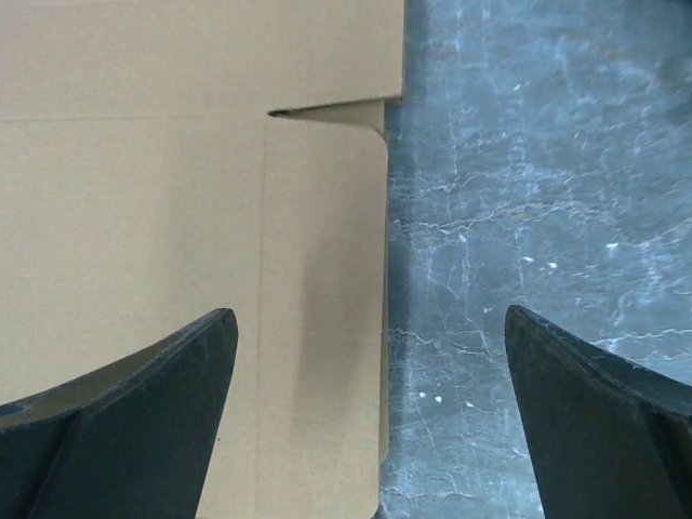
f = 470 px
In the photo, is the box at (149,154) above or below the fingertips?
above
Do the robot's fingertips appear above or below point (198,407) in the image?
above
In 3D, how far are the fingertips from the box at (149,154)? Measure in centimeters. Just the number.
14.2
